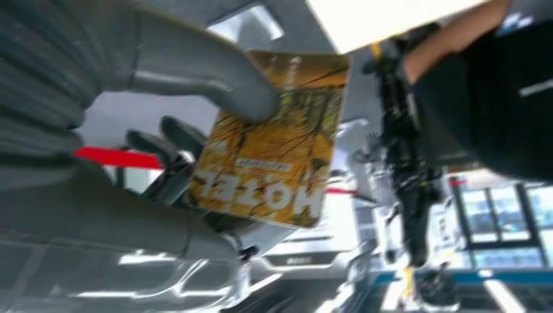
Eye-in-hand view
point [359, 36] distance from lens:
45.9 cm
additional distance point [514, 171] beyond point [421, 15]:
24.6 cm
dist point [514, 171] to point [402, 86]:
168.2 cm
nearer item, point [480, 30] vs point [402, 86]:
point [480, 30]
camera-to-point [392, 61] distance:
219.5 cm
